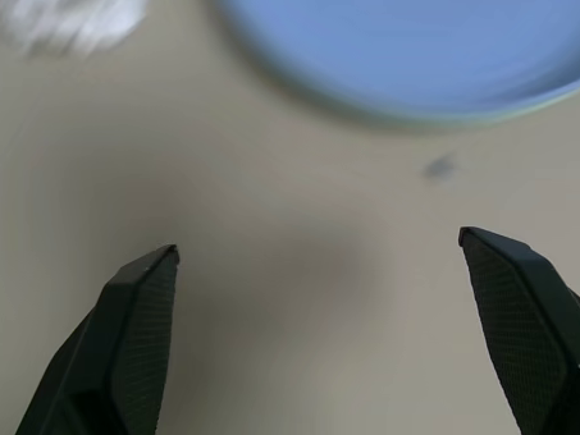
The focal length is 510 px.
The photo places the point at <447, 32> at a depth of 0.237 m.
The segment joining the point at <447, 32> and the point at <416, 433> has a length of 0.179 m.
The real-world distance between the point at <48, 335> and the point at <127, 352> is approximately 0.152 m.
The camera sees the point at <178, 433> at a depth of 0.206 m.
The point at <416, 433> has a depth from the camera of 0.204 m.
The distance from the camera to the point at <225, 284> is 0.220 m.
